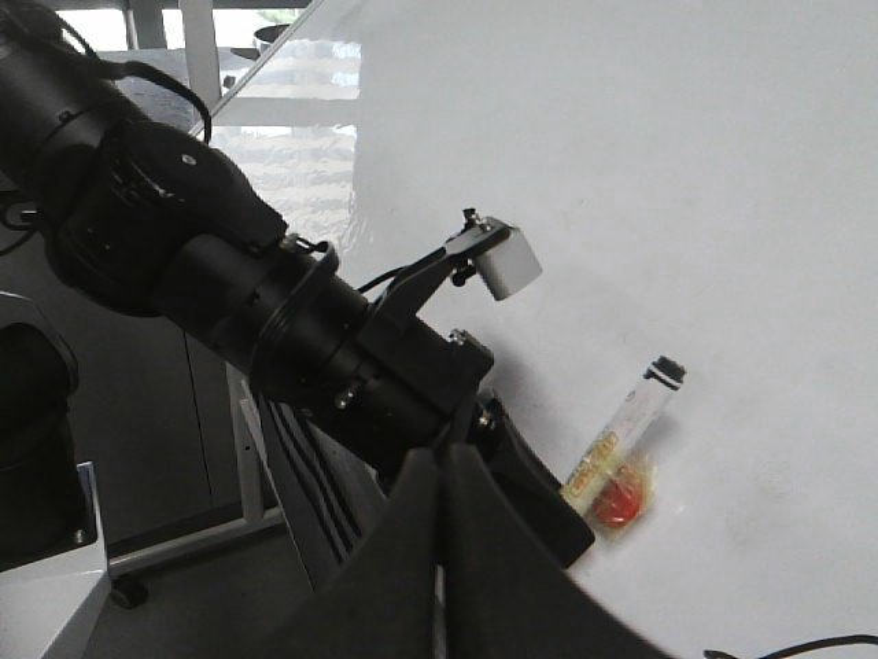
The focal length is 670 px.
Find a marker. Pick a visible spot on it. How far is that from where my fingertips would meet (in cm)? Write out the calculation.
Where the fingertips would meet: at (448, 497), depth ≈ 11.7 cm
Marker: at (648, 398), depth ≈ 32.2 cm
Ahead = object depth − fingertip depth = 32.2 − 11.7 = 20.5 cm
Right of the fingertips ≈ 9.7 cm
Down from the fingertips ≈ 0.8 cm
Distance = √(ahead² + right² + down²) = √(20.5² + 9.7² + 0.8²) = 22.7 cm
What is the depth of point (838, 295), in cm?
30.2
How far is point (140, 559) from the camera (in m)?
1.256
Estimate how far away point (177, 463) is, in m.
1.201
